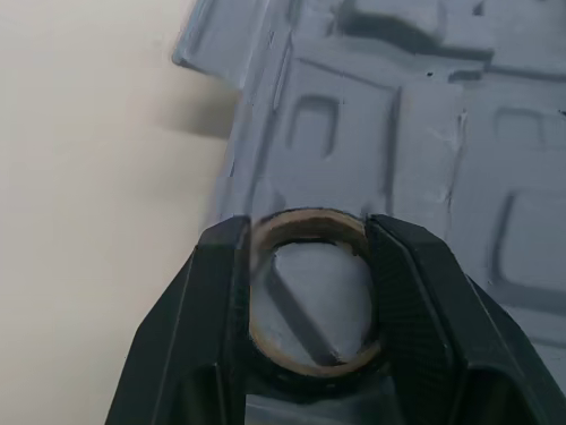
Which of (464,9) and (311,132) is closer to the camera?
(311,132)

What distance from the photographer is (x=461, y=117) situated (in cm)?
12.6

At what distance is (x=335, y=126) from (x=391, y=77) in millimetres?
26

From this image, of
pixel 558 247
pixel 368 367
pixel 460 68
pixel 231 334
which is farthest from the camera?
pixel 460 68

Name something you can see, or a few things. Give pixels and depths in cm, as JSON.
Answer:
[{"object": "tape roll", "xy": [310, 360], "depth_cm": 9.3}]

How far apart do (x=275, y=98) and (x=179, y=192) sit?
39 millimetres

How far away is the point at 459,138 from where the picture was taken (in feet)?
0.40

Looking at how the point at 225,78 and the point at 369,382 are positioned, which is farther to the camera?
the point at 225,78

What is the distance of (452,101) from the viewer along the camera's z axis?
0.422 ft

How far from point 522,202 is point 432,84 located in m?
0.04

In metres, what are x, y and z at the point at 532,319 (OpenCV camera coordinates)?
(0.057, 0.024, 0.103)

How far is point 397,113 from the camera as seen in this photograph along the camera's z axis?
0.13 m

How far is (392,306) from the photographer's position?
81 millimetres

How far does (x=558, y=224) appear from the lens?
4.44 inches

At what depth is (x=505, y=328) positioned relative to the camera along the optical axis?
0.06 m

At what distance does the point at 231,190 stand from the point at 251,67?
0.04 meters

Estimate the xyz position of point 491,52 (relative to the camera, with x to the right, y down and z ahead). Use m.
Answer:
(0.066, -0.050, 0.139)

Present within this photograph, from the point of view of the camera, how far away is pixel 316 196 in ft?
0.38
